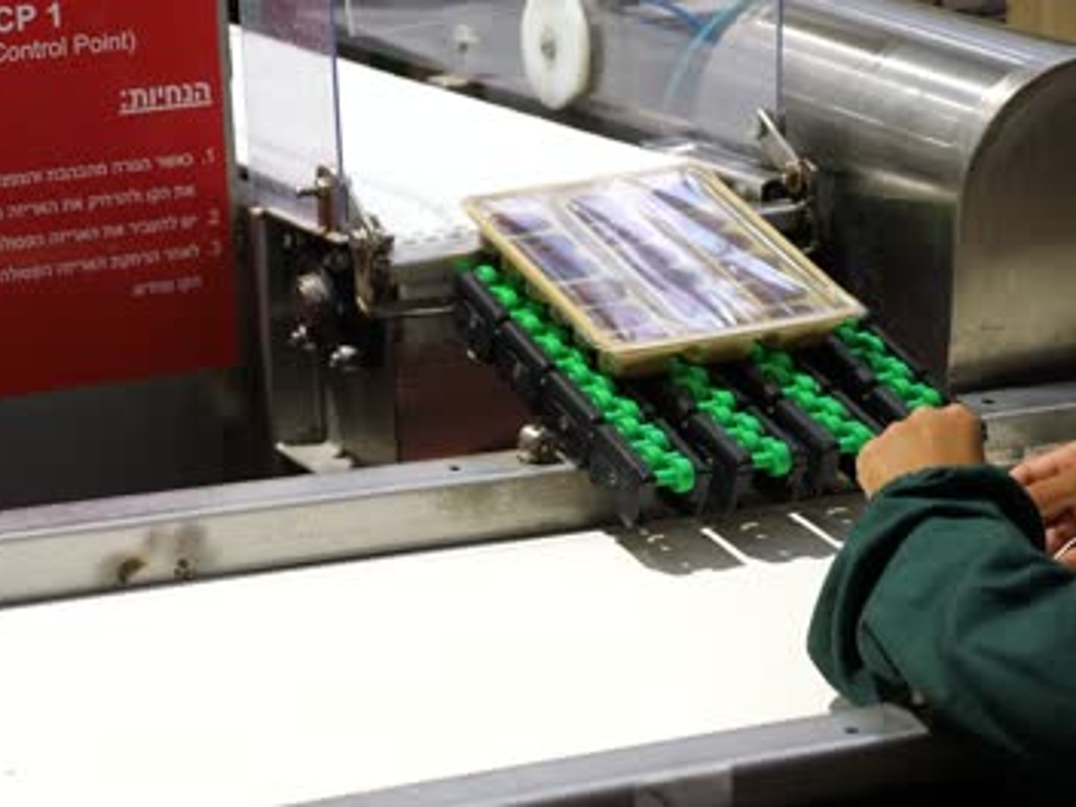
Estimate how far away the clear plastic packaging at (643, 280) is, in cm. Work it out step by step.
Endpoints: (467, 200), (865, 313)
Real size ≈ 31.3 cm
Apparent size = sqrt((865 - 467)^2 + (313 - 200)^2) = 414 px
Focal length ≈ 2200 px
Distance from the camera = focal length * real size / apparent size = 2200 * 31.3 / 414 = 166.3 cm
